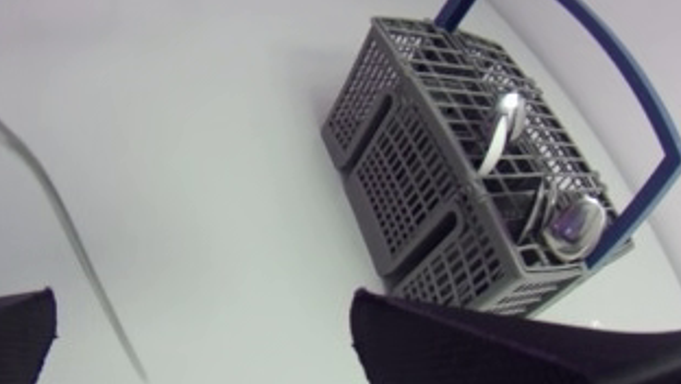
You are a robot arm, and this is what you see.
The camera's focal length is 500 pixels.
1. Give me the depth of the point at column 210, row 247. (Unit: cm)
31.6
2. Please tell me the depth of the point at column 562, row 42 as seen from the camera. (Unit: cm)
75.7
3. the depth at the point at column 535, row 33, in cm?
80.4
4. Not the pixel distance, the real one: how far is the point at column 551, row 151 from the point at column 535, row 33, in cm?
56.0
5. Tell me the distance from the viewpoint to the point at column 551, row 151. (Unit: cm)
34.1
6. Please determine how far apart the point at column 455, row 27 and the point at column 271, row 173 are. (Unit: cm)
18.9
